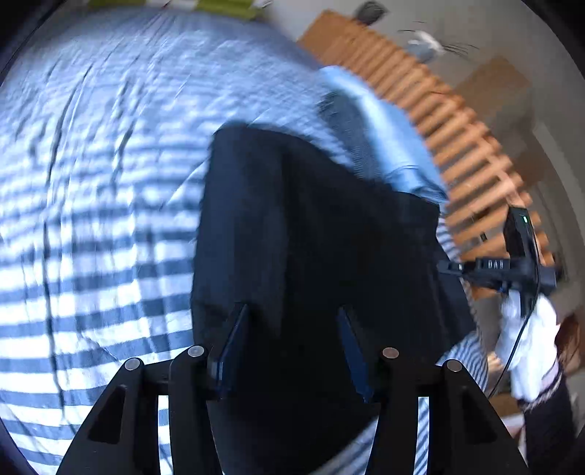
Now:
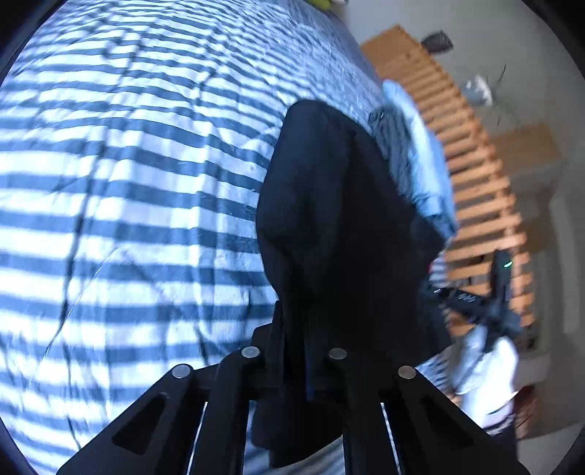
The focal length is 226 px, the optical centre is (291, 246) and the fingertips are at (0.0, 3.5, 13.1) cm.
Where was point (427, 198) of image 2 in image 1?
[401, 173]
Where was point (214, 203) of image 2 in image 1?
[153, 269]
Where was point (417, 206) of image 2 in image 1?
[392, 185]
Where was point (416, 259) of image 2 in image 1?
[414, 241]
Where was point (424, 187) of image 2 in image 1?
[394, 162]
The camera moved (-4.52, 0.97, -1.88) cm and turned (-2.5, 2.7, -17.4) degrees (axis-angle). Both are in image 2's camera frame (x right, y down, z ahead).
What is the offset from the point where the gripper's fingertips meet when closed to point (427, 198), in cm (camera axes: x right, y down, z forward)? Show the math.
Same point in image 1: (401, 173)
Lens distortion: too large to triangulate
Depth by eye ≈ 27.6 cm
Right of the camera ≈ 19.4 cm
Down from the camera ≈ -6.9 cm
Offset = (right, down, depth) - fingertips = (19.4, -6.9, 27.6) - (0.0, 3.5, 13.1) = (19.4, -10.4, 14.5) cm
Between the fingers? no
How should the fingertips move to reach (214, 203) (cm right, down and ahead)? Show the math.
Same point in image 1: (153, 269)
Lens distortion: too large to triangulate
Depth by eye ≈ 13.9 cm
Right of the camera ≈ -5.0 cm
Down from the camera ≈ -2.8 cm
Offset = (right, down, depth) - fingertips = (-5.0, -2.8, 13.9) - (0.0, 3.5, 13.1) = (-5.0, -6.3, 0.8) cm
Between the fingers? no
